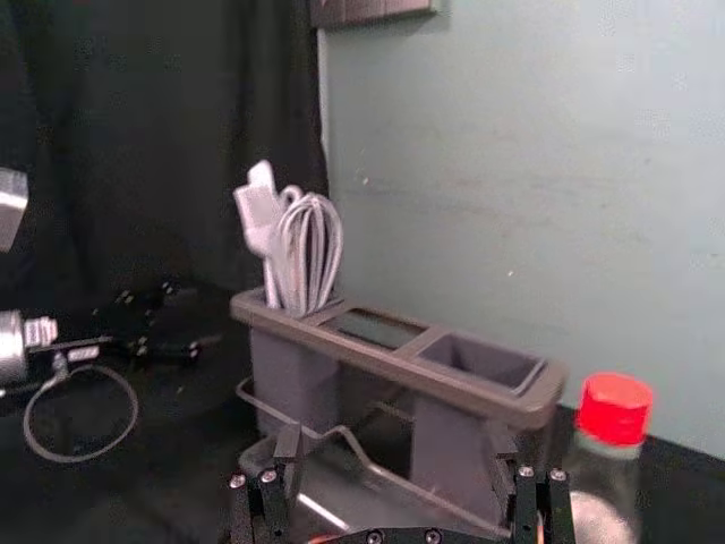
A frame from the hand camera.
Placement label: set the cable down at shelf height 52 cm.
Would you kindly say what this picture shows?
The picture shows a grey caddy with compartments holding a bundled cable, next to a clear container with a bright lid, with gripper fingers at the bottom edge.

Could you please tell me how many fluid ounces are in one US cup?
8 US fluid ounces.

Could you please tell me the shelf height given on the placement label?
The shelf height given is 52 cm.

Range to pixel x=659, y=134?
62.2 cm

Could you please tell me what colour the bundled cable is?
The bundled cable is white.

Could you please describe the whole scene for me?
A grey organiser with several compartments stands on a dark surface in front of a pale wall, with a coiled cable tucked into one compartment. A clear container with a bright lid is to its right, and some dark equipment with a looped cable is to its left. A dark curtain hangs in the background on the left, and the tips of a gripper are visible at the bottom.

